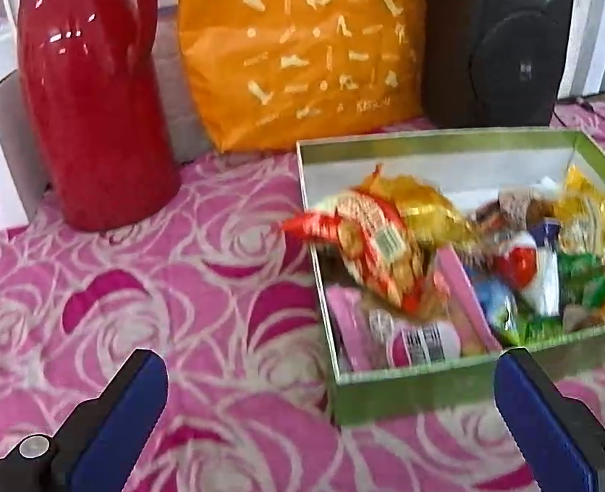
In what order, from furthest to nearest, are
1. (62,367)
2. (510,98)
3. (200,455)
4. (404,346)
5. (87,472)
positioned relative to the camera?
(510,98) → (62,367) → (200,455) → (404,346) → (87,472)

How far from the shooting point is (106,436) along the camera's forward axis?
7.8 centimetres

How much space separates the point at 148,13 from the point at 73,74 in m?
0.085

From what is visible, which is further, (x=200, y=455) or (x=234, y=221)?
(x=234, y=221)

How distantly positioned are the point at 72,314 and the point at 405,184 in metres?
0.280

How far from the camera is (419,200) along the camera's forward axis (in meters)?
0.303

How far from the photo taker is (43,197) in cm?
45.5

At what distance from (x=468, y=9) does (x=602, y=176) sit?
0.197 meters

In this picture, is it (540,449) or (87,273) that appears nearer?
(540,449)

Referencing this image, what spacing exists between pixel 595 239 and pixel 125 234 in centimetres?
38.8

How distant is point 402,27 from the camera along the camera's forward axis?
0.413m

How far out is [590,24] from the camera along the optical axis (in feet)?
1.578

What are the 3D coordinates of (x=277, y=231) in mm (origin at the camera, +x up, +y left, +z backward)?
(12, 21, -381)

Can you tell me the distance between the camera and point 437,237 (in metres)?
0.294

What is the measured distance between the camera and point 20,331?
303mm

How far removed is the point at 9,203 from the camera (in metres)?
0.392

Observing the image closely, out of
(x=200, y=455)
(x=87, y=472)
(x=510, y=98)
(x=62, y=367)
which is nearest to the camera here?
(x=87, y=472)

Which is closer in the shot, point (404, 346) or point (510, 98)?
point (404, 346)

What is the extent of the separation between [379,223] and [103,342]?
0.214 m

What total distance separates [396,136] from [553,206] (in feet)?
0.458

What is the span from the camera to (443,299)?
0.224 meters

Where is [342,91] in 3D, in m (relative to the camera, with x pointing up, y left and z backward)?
(0.155, -0.039, -0.427)

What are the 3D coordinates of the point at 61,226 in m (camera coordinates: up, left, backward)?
(0.017, 0.247, -0.408)
